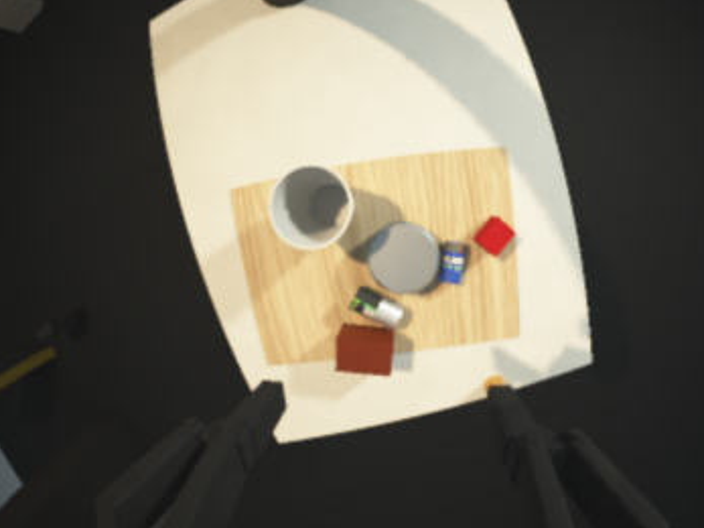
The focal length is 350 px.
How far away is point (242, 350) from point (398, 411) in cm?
24.7

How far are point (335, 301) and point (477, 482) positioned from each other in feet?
4.345

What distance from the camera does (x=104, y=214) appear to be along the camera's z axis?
4.209ft

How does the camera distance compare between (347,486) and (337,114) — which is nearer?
(337,114)

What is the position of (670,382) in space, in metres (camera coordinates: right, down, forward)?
(1.430, 0.507, 1.042)

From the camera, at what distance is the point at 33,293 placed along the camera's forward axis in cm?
145.4

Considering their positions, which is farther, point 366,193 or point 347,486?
point 347,486

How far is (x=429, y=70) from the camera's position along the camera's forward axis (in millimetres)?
392

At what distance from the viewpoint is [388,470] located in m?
1.293

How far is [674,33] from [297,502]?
2766mm

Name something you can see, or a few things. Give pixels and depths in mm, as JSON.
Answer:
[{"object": "cup", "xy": [311, 206], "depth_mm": 436}, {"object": "battery", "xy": [376, 307], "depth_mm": 417}, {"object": "block", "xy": [364, 350], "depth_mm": 408}, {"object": "can", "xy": [402, 258], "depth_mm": 400}]

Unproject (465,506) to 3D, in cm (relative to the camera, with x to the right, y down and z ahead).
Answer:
(49.6, 112.2, 128.4)

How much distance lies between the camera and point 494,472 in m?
1.231

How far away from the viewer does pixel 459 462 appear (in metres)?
1.242

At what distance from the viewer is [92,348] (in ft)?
4.677

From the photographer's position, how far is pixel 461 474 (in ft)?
4.109

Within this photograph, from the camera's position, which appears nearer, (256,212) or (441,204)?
(441,204)

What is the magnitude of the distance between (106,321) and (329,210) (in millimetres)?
1516
